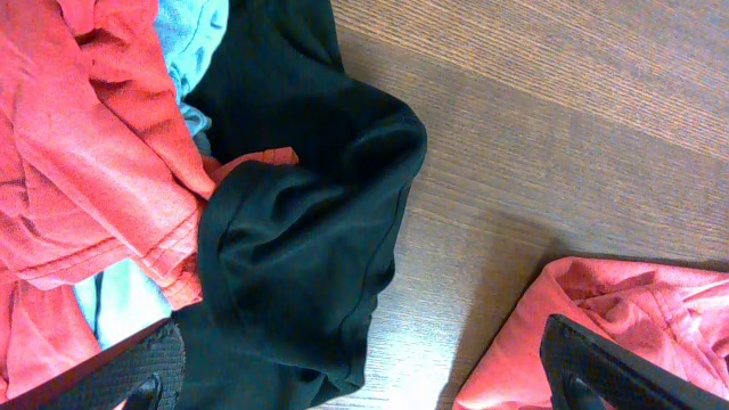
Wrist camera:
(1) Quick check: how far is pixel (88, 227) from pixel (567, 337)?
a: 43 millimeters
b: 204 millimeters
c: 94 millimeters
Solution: b: 204 millimeters
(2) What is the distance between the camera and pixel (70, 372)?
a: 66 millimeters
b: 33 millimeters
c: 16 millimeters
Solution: a: 66 millimeters
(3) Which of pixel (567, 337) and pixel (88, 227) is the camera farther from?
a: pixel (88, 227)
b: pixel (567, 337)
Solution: a: pixel (88, 227)
